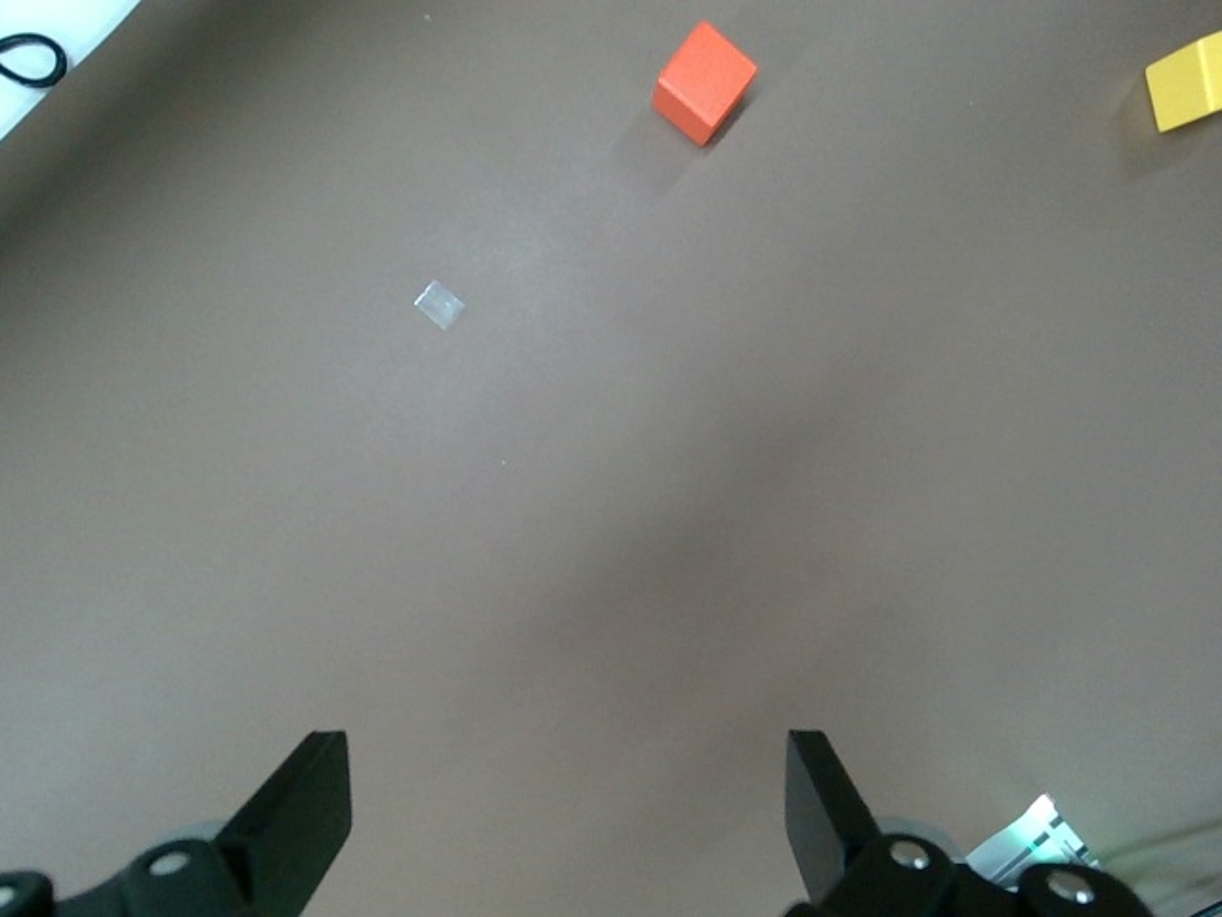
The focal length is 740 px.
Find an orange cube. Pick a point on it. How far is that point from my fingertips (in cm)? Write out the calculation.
Where the fingertips would meet: at (570, 746), depth: about 16.4 cm
Orange cube: at (705, 81), depth: about 49.3 cm
Forward = object depth - fingertip depth = 49.3 - 16.4 = 32.9 cm
Right of the fingertips: about 7.0 cm
Down from the fingertips: about -32.1 cm
Straight-line distance = sqrt(forward^2 + right^2 + down^2) = sqrt(32.9^2 + 7.0^2 + (-32.1)^2) = 46.5 cm
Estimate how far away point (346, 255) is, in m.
0.537
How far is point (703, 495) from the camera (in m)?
0.577
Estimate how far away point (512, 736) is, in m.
0.598
